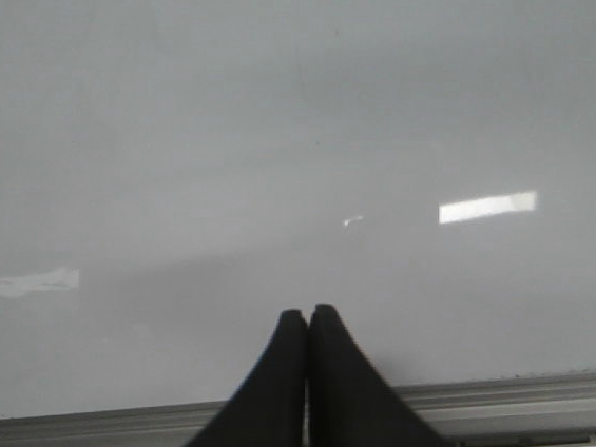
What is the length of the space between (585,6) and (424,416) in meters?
0.150

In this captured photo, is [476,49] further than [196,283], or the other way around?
[196,283]

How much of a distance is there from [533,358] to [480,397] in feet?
0.076

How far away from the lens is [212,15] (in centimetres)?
18.8

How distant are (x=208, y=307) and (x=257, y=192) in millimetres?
49

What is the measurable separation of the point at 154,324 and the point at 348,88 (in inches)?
4.64

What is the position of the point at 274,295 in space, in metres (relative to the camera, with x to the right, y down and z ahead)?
(-0.009, 0.027, 0.197)

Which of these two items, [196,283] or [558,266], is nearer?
[558,266]

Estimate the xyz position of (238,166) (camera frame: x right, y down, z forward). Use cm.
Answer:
(-2.2, -2.2, 19.3)

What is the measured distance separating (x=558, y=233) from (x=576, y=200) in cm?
1.2

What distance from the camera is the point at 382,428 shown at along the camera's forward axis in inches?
2.77

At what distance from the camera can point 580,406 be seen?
174mm

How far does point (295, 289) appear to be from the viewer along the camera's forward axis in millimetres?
196

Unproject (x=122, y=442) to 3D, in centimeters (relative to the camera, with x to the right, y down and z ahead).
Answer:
(-6.9, 8.6, 21.0)

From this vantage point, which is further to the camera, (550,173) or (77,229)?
(77,229)

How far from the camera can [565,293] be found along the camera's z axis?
0.587 feet

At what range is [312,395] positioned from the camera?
0.317 ft

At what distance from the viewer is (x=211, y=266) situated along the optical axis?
0.200m

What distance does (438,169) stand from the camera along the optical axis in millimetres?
181

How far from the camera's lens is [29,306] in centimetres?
21.5

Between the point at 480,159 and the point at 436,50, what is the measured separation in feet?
0.134
